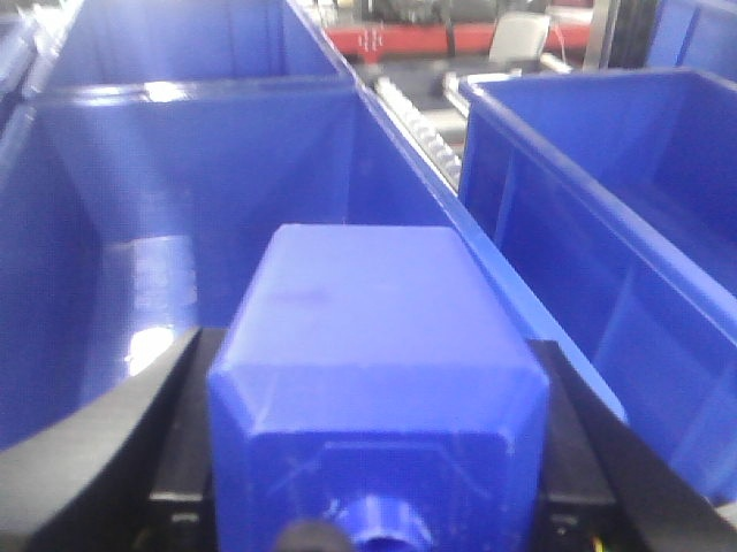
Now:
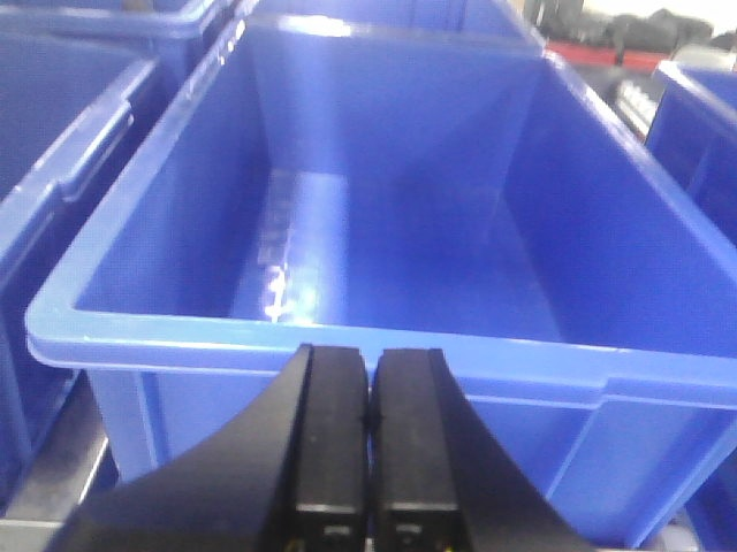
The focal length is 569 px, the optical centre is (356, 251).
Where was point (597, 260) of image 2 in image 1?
hidden
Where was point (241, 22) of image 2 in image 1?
[29, 107]
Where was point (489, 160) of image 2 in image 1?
[328, 192]
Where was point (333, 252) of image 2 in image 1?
[183, 328]
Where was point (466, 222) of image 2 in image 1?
hidden
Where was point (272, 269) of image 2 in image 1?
[118, 365]
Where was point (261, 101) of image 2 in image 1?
[75, 180]
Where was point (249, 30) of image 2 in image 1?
[41, 112]
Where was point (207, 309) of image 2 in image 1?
hidden
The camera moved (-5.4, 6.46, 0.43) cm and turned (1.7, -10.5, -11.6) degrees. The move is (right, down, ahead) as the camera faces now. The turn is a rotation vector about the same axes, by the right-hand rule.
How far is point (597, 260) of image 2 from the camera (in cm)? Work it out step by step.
Same point in image 1: hidden, so can't triangulate
Estimated depth ≈ 45.7 cm
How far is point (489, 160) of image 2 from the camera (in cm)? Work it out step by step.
Same point in image 1: (328, 192)
Lens distortion: small
Without the rotation = (328, 192) rotated by (-1.7, 10.5, 11.6) degrees = (443, 215)
Disparity in y = 215 − 160 = 55 px
Pixels from centre = 215 − 251 = -36 px
Depth = (focal length × move down − pixels from centre × move ahead) ÷ disparity = (569 × 6.46 − (-36) × 0.43) ÷ 55 = (3675.74 − (-15.48)) ÷ 55 = 3691.22 ÷ 55 = 67.1 cm
